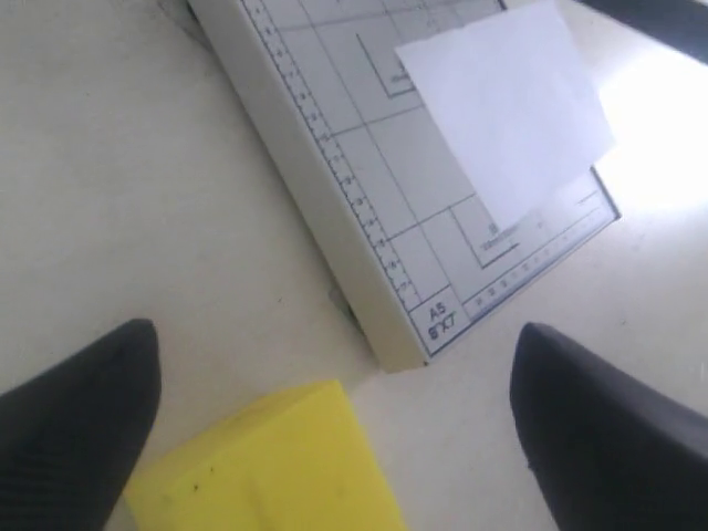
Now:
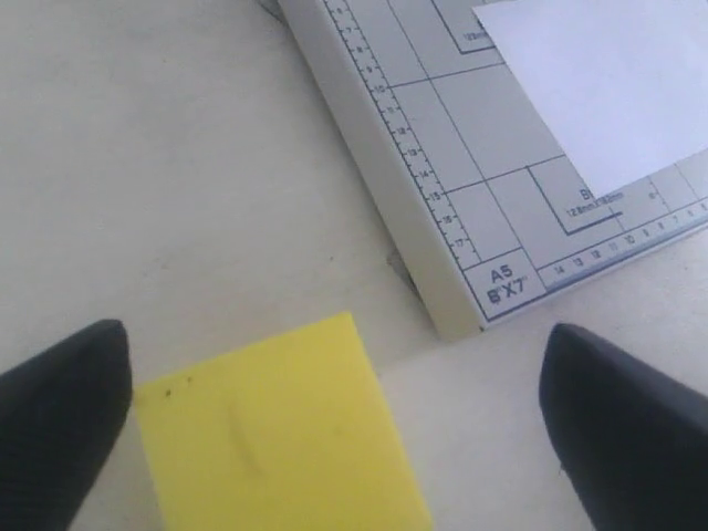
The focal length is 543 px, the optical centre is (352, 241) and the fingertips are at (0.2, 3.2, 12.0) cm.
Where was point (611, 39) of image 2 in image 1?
[502, 78]
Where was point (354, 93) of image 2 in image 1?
[300, 141]
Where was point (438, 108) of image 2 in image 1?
[375, 155]
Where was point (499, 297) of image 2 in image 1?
[437, 333]
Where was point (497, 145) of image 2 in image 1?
[424, 188]
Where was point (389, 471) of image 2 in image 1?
[390, 518]
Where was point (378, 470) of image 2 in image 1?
[381, 519]
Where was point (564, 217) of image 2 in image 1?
[479, 252]
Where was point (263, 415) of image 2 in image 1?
[281, 491]
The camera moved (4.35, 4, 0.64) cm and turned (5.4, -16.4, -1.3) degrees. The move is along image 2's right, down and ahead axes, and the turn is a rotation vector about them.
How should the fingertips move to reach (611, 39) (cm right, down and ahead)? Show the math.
Same point in image 1: (502, 78)
Lens distortion: small
With the camera's turn undone = (502, 78) rotated by (-5.4, 16.4, 1.3) degrees = (686, 121)
Shift in y = 121 - 39 = 82 px
Pixels from centre = 121 - 241 = -120 px
Depth = (focal length × move down - pixels from centre × move ahead) / shift = (543 × 4 - (-120) × 0.64) / 82 = (2172 - (-76.8)) / 82 = 2248.8 / 82 = 27.4 cm
Right of the camera ≈ 12.9 cm
Down from the camera ≈ -10.1 cm
From the fingertips = (right, down, depth) - fingertips = (12.9, -10.1, 27.4) - (0.2, 3.2, 12.0) = (12.7, -13.3, 15.4) cm
Between the fingers? no
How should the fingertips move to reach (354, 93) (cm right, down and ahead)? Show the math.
Same point in image 1: (300, 141)
Lens distortion: small
With the camera's turn undone = (300, 141) rotated by (-5.4, 16.4, 1.3) degrees = (458, 193)
Shift in x = 458 - 354 = 104 px
Pixels from centre = 458 - 352 = 106 px
Depth = (focal length × move right - pixels from centre × move ahead) / shift = (543 × 4.35 - 106 × 0.64) / 104 = (2362.05 - 67.84) / 104 = 2294.21 / 104 = 22.1 cm
Right of the camera = (x - centre x) × depth / focal length = (354 - 352) × 22.1 / 543 = 0.1 cm
Down from the camera = (y - centre y) × depth / focal length = (93 - 241) × 22.1 / 543 = -6.0 cm
From the fingertips = (right, down, depth) - fingertips = (0.1, -6.0, 22.1) - (0.2, 3.2, 12.0) = (-0.1, -9.2, 10.1) cm
Between the fingers? no
